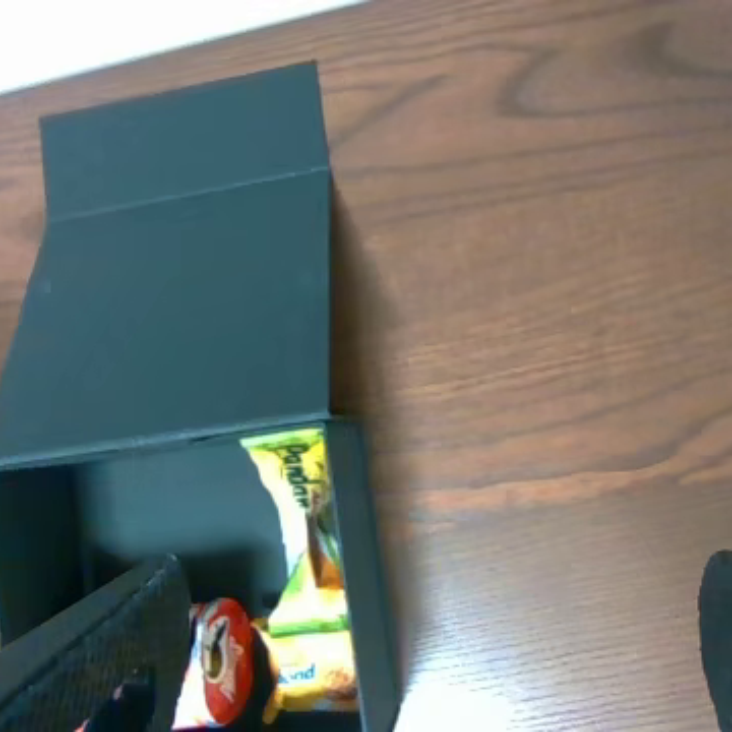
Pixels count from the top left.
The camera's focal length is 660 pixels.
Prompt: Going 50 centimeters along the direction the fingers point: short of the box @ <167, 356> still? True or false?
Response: False.

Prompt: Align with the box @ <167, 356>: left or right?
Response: Left.

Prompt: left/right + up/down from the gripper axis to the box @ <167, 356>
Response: 15.4 centimeters left, 8.1 centimeters down.

